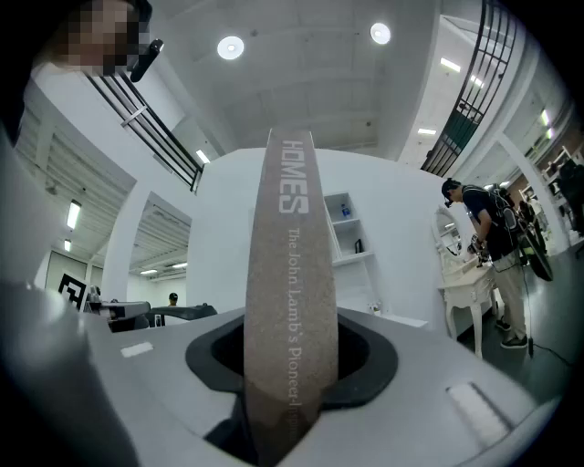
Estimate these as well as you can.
In the comparison between pixel (178, 222) and pixel (369, 301), the closer to the camera is pixel (369, 301).
From the look of it, pixel (380, 297) is 98 cm from the camera.
Pixel (380, 297) and pixel (178, 222) are 293 cm apart.
From where the picture was taken, pixel (234, 172) is about 210 cm away.
Seen from the camera, pixel (389, 235) lies at a depth of 126 cm.
Pixel (165, 267) appears at a camera distance of 305 cm.
The image puts pixel (368, 146) at a depth of 474 cm.
